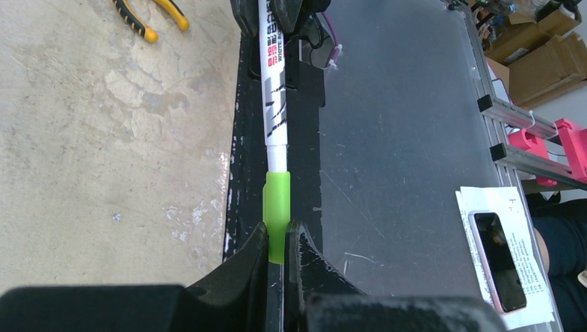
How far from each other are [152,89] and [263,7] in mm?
251

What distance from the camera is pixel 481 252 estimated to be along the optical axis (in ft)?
1.593

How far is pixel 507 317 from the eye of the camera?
18.28 inches

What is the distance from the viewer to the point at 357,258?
378mm

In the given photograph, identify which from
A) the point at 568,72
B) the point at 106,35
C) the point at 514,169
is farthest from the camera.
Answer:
the point at 568,72

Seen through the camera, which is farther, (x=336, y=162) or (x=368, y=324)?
(x=336, y=162)

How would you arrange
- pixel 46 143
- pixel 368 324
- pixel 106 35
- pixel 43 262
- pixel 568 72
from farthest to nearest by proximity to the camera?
pixel 568 72
pixel 106 35
pixel 46 143
pixel 43 262
pixel 368 324

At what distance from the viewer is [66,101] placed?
0.970ft

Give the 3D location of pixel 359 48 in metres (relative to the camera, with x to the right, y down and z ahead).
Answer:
(0.109, -0.194, 0.530)

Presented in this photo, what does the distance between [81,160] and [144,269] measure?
0.110 meters

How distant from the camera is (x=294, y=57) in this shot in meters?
0.443

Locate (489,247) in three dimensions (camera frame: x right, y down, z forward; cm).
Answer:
(31.1, 13.0, 49.6)

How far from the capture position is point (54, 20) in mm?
317

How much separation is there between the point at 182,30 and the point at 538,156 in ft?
2.358

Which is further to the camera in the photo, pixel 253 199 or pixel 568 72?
pixel 568 72

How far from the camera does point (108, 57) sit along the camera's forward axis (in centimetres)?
32.9

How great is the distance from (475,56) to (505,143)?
24.7 centimetres

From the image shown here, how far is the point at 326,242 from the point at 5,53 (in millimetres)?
352

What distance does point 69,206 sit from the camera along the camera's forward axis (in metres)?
0.267

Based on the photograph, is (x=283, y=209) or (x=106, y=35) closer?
(x=283, y=209)

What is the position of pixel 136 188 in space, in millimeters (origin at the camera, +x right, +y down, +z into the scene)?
(-144, 21, 296)

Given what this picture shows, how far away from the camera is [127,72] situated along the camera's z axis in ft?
1.094

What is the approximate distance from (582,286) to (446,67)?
0.592m
